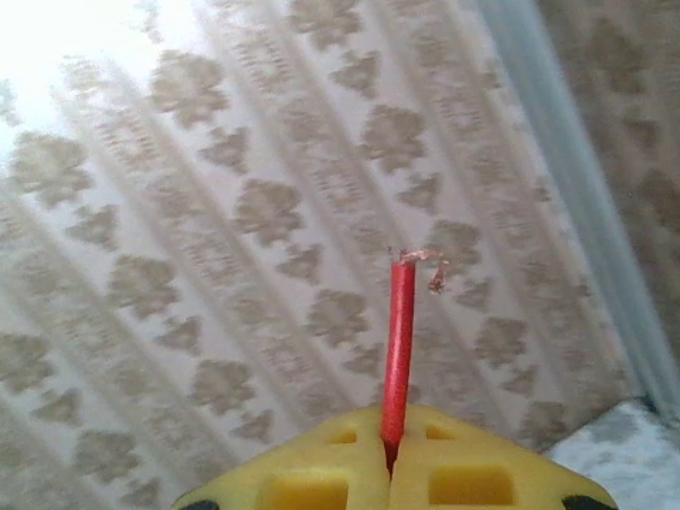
Tell which is farther away: point <465, 490> or point <462, 160>.
Comparing how far point <465, 490> and point <462, 160> are from the camera, the farther is point <462, 160>.
Estimate how far from the lens point <660, 183> is.
Measured from the camera, point <660, 183> is 17.2 inches away.
Between point <543, 166> and point <99, 68>, which is nearer the lens?
Weighing point <99, 68> against point <543, 166> for camera distance, the nearer is point <99, 68>.
